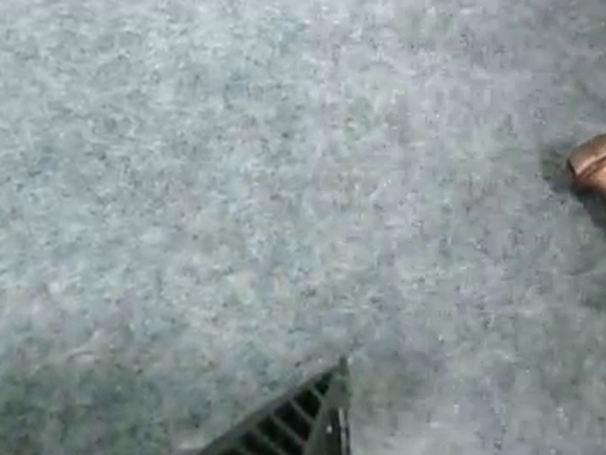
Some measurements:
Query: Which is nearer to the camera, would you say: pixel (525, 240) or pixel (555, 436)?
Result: Pixel (555, 436), it seems.
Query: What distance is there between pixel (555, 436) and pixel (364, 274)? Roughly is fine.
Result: Estimated: 2 inches.
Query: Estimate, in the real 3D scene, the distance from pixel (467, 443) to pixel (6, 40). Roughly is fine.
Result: Estimated: 6 inches.
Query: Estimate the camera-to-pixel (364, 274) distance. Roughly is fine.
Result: I'd estimate 8 inches.
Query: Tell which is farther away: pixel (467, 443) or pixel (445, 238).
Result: The more distant is pixel (445, 238).
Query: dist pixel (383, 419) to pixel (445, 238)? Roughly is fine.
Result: Around 2 inches.
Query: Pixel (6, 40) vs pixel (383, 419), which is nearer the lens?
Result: Pixel (383, 419) is in front.
